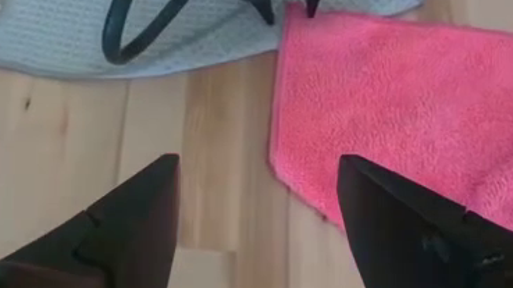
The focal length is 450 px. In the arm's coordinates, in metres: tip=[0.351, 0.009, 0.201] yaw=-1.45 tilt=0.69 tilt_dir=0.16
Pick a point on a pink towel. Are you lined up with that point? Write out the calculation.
Pink towel: pixel (508, 117)
Going straight down, the gripper lands at: (241, 220)
Offset right in the image ≈ 0.190 m
Offset up in the image ≈ 0.070 m
Image right, in the arm's axes = (cos(yaw), sin(yaw)) = (cos(-1.45), sin(-1.45)) = (0.121, -0.993)
Image up, in the arm's axes = (-sin(yaw), cos(yaw)) = (0.993, 0.121)
Move = offset right · image right + offset up · image up = 0.190 · (0.121, -0.993) + 0.070 · (0.993, 0.121) = (0.092, -0.180) m
Goal = tip + move = (0.351, 0.009) + (0.092, -0.180) = (0.443, -0.171) m
Length of the move = √(0.092² + (-0.180)²) = 0.202 m
Lined up (within 0.02 m)? 0.202 ≥ 0.02, so no
